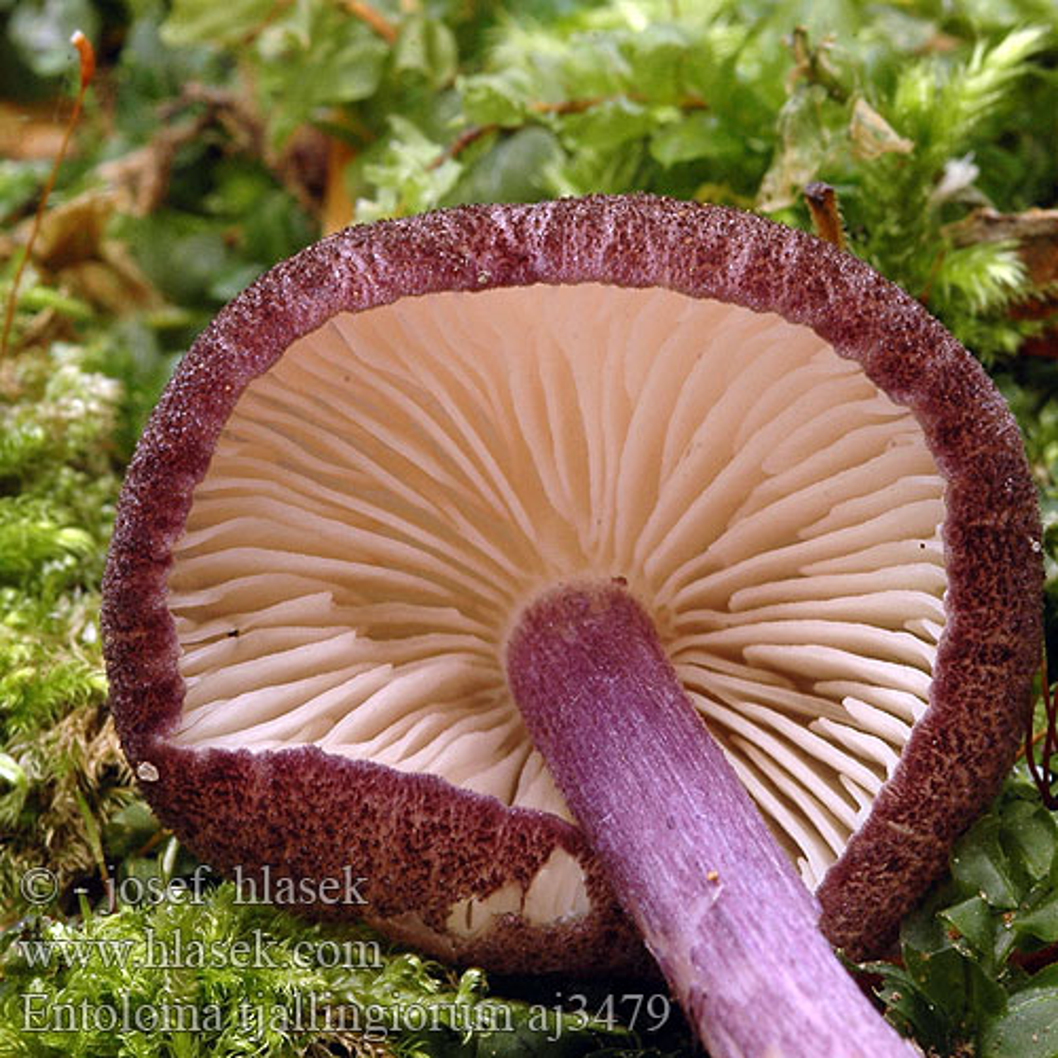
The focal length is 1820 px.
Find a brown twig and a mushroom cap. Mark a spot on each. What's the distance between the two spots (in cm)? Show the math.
Brown twig: at (826, 212), depth ~ 8.5 cm
Mushroom cap: at (466, 824), depth ~ 7.3 cm
Offset in the image plane ~ 3.1 cm
Depth offset = 8.5 - 7.3 = 1.2 cm
Distance = sqrt(offset in the image plane**2 + depth offset**2) = sqrt(3.1**2 + 1.2**2) = 3.3 cm
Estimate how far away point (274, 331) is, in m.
0.069
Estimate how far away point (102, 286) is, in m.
0.128
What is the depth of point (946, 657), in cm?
7.2
